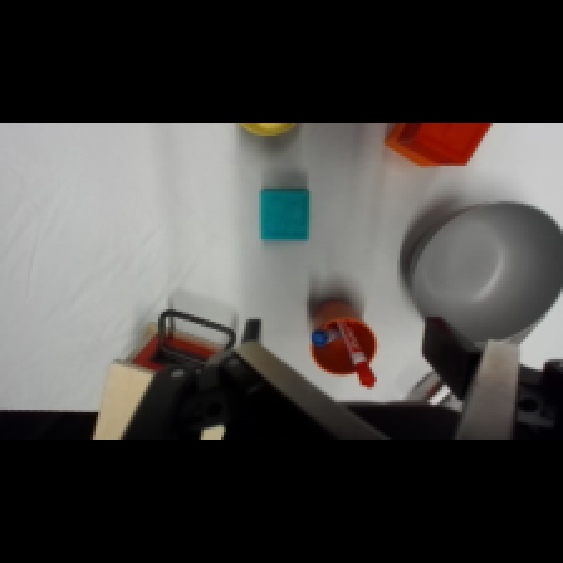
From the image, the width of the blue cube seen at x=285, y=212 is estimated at 5.1 centimeters.
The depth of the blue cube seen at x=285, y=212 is 34.4 centimeters.
